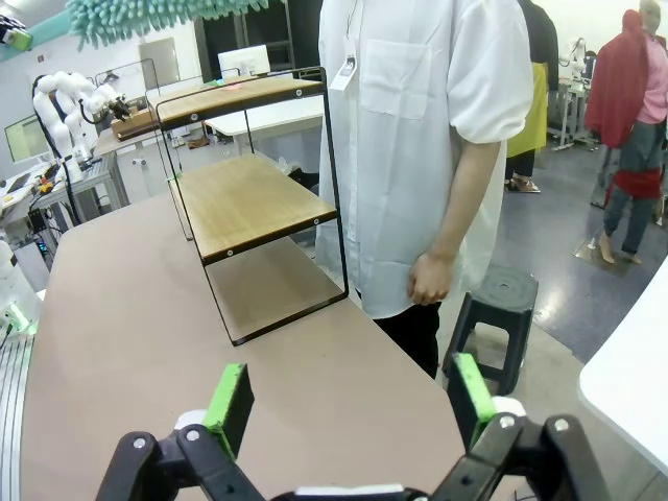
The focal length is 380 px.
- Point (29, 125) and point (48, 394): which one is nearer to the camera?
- Point (48, 394)
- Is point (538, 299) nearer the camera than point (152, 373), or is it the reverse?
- Point (152, 373)
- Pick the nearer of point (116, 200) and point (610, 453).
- Point (610, 453)
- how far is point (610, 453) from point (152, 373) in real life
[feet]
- 4.7 ft
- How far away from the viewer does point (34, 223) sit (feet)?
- 6.3 ft
